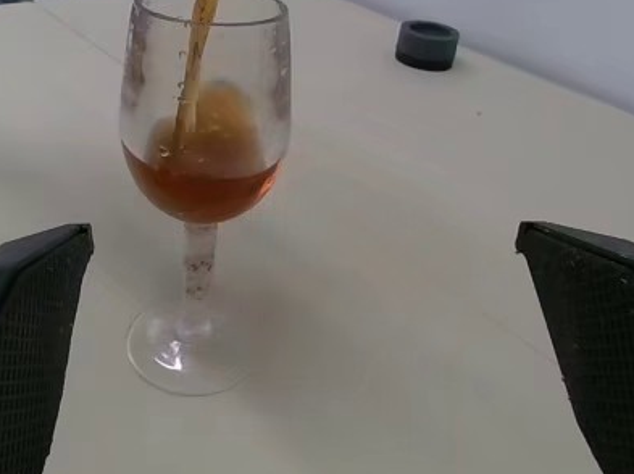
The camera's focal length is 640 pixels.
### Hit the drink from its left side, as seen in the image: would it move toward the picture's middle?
Yes

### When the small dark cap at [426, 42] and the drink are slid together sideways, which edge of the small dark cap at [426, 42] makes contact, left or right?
Left

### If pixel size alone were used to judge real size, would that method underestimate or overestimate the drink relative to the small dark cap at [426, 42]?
Overestimate

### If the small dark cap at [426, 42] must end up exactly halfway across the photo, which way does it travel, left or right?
Left

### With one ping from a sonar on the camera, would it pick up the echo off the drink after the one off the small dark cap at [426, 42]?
No

